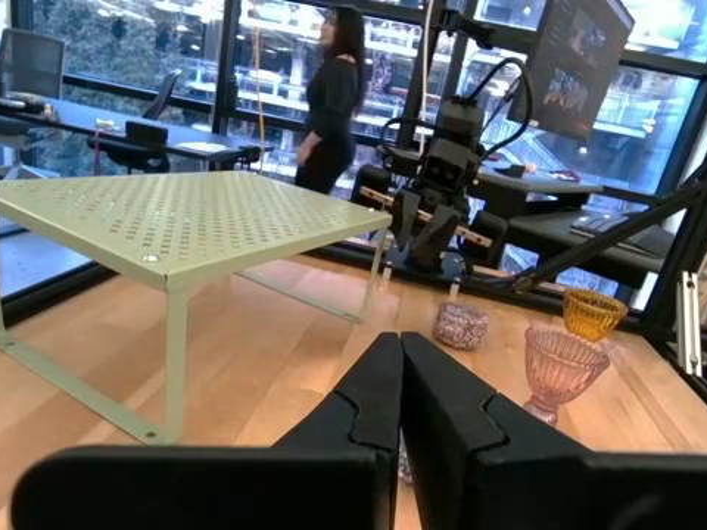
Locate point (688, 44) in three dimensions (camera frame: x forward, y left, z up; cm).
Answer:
(308.8, -217.6, 143.2)

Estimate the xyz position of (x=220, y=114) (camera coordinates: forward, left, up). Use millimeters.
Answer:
(3456, 970, 1095)

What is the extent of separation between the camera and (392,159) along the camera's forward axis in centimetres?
130.3

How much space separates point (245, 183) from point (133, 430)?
12.28 inches

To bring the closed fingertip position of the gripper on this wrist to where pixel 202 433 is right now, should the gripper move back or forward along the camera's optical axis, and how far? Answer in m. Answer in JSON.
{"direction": "forward", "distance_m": 0.239}

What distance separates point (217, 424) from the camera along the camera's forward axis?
362 millimetres

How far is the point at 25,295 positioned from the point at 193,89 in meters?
3.372

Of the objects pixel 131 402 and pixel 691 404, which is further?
pixel 691 404

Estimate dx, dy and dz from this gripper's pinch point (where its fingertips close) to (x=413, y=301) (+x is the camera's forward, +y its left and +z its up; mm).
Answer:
(571, -75, -31)

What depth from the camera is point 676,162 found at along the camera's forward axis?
10.797 feet

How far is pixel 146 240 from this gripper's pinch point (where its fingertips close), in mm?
257

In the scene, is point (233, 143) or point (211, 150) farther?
point (233, 143)

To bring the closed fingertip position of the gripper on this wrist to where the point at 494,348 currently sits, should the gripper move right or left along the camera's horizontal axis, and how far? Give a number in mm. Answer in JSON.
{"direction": "right", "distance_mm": 164}

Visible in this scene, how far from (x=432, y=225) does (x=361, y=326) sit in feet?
0.482

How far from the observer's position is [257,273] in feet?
2.215

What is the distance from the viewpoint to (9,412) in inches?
12.95

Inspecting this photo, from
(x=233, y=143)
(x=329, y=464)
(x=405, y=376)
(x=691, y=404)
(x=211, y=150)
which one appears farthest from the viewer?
(x=233, y=143)

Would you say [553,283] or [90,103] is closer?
[553,283]

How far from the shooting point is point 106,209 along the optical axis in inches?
14.23

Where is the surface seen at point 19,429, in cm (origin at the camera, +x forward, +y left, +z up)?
(31.7, 22.6, -11.1)

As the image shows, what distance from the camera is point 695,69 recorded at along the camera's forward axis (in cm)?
312.6

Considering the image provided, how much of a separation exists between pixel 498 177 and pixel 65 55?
11.299 feet

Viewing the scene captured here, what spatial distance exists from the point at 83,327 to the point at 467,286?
533 mm

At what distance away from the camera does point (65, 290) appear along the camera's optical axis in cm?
49.6

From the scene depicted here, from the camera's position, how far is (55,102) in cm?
250.3

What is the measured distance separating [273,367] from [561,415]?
0.950 ft

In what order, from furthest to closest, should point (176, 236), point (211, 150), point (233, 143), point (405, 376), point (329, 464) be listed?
point (233, 143) > point (211, 150) > point (176, 236) > point (405, 376) > point (329, 464)
